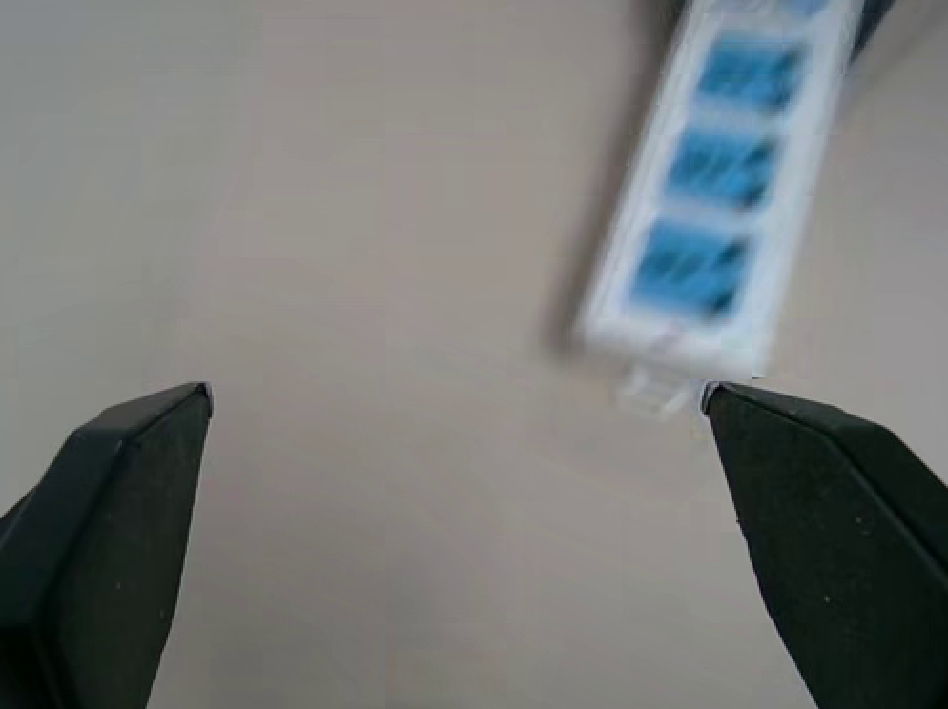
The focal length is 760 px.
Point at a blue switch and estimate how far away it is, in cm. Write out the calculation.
Location: (693, 271)
Opposite edges: (641, 260), (743, 284)
Apparent span = sqrt((743 - 641)^2 + (284 - 260)^2) = 105 px
True span: about 3.2 cm
Depth = focal length * true span / apparent span = 760 * 3.2 / 105 = 23.2 cm
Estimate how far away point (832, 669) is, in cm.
7.6
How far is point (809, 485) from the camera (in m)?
0.079
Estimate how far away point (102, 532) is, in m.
0.066
